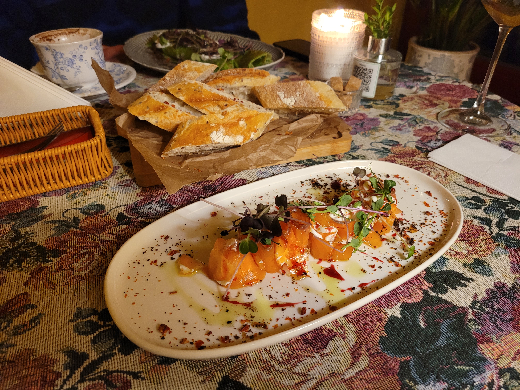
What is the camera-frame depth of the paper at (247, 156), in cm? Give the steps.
Edge pixels: (117, 133), (350, 137)
Physical span parallel to the image plane ≈ 26.5 cm
Span in pixels = √((350 − 117)² + (137 − 133)²) = 233 px
Focal length ≈ 390 px
Depth = focal length × physical span / span in pixels = 390 × 26.5 / 233 = 44.4 cm
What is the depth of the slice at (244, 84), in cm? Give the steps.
Edge pixels: (204, 82), (279, 77)
Physical span parallel to the image plane ≈ 9.6 cm
Span in pixels = √((279 − 204)² + (82 − 77)²) = 75 px
Depth = focal length × physical span / span in pixels = 390 × 9.6 / 75 = 49.9 cm
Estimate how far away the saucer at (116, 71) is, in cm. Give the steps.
Edge pixels: (31, 71), (136, 71)
Physical span parallel to the image plane ≈ 15.2 cm
Span in pixels = 136 − 31 = 105 px
Depth = focal length × physical span / span in pixels = 390 × 15.2 / 105 = 56.5 cm
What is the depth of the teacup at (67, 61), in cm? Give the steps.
Edge pixels: (29, 39), (102, 39)
Physical span parallel to the image plane ≈ 10.3 cm
Span in pixels = 102 − 29 = 73 px
Depth = focal length × physical span / span in pixels = 390 × 10.3 / 73 = 55.0 cm
